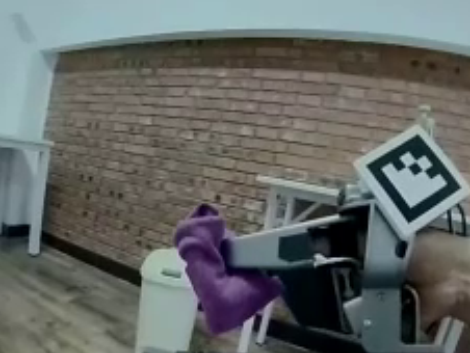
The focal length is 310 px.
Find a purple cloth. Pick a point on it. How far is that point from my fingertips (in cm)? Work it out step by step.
Where the fingertips would meet: at (216, 347), depth ≈ 11.0 cm
Purple cloth: at (227, 295), depth ≈ 22.9 cm
Ahead = object depth - fingertip depth = 22.9 - 11.0 = 11.9 cm
Right of the fingertips ≈ 1.7 cm
Down from the fingertips ≈ 1.7 cm
Total distance = √(ahead² + right² + down²) = √(11.9² + 1.7² + 1.7²) = 12.1 cm
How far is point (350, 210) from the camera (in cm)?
20.7
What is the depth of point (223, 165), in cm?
156.2
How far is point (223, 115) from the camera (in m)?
1.56
